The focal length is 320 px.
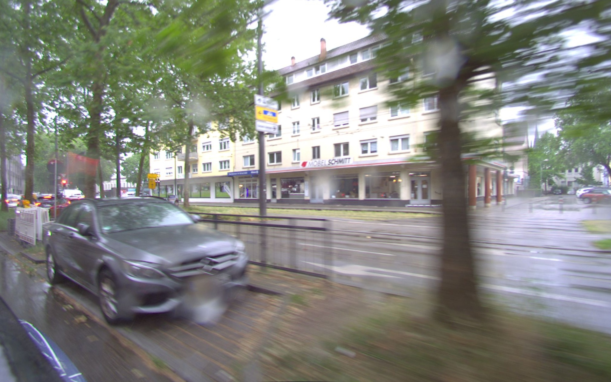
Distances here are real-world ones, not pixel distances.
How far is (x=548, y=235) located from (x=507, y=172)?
917 inches

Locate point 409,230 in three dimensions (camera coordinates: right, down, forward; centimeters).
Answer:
(399, 147, 1167)

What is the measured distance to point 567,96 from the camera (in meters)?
2.83

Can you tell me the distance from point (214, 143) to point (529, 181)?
6589cm

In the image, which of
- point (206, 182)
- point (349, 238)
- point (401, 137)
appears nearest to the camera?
point (349, 238)

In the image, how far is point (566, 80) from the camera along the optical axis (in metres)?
2.53

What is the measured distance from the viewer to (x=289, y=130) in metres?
33.4

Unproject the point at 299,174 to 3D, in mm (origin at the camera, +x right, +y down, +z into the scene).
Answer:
(-136, -1566, 32507)

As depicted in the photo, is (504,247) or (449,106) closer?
(449,106)

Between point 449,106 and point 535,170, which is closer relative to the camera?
point 449,106

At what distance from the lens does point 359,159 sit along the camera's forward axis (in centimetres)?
2791

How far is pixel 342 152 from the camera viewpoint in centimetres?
2928

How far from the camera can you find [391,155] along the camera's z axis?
25964 mm

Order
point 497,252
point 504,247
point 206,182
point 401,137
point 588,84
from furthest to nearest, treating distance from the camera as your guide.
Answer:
point 206,182 → point 401,137 → point 504,247 → point 497,252 → point 588,84

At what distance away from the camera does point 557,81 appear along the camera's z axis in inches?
101

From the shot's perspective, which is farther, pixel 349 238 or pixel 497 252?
pixel 349 238

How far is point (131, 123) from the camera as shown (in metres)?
8.17

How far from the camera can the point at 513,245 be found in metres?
8.30

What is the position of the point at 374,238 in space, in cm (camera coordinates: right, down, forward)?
(244, 155, 1046)

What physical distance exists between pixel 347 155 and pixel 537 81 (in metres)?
31.3

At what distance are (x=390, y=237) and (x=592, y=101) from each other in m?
7.67

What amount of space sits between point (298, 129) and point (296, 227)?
20.6 meters

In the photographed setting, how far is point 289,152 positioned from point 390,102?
101 ft
